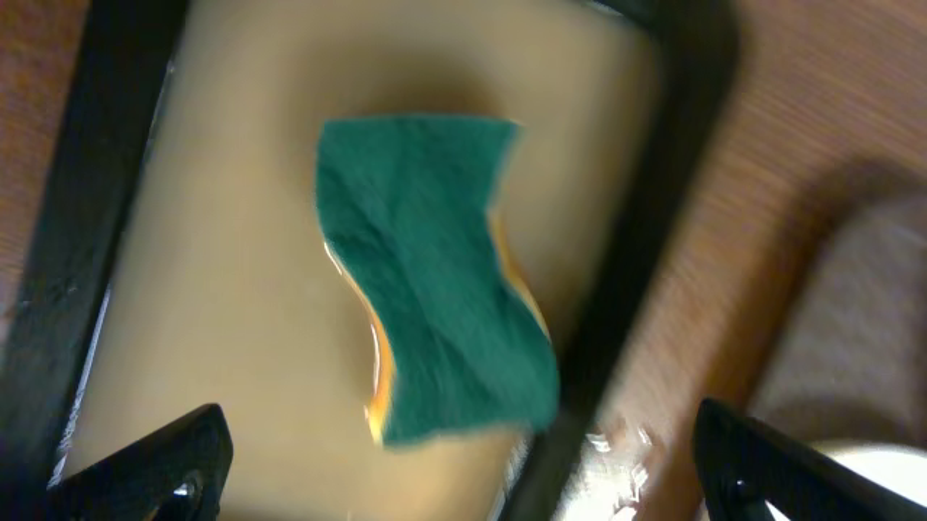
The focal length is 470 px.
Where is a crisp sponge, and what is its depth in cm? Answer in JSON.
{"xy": [407, 174], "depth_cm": 15.7}
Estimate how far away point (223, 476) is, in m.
0.094
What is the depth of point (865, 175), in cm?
22.0
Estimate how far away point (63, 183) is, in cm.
15.9
